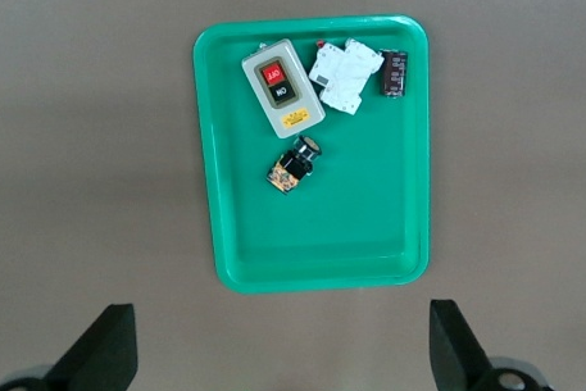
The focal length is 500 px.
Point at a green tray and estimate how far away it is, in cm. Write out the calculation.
Location: (351, 227)
Endpoints: (309, 20), (323, 288)
Apparent size = sqrt((323 - 309)**2 + (288 - 20)**2) = 268 px
Real size ~ 33.4 cm
Distance = focal length * real size / apparent size = 500 * 33.4 / 268 = 62.3 cm
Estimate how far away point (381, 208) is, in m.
0.630
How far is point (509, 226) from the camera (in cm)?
64.2
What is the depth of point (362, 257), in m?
0.644
